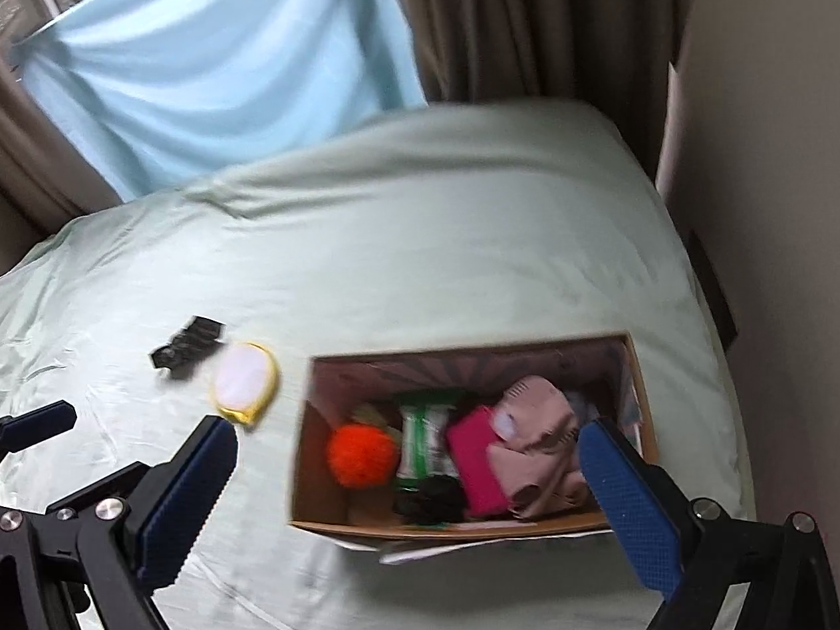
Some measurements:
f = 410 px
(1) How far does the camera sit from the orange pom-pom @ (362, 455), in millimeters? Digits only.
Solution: 374
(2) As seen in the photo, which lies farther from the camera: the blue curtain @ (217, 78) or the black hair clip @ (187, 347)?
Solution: blue curtain
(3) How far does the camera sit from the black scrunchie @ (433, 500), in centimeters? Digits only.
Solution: 34.2
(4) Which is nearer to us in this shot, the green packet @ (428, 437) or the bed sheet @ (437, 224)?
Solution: green packet
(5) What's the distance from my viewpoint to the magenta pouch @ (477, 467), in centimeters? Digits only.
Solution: 34.4
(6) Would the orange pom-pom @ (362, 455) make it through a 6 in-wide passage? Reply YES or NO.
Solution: YES.
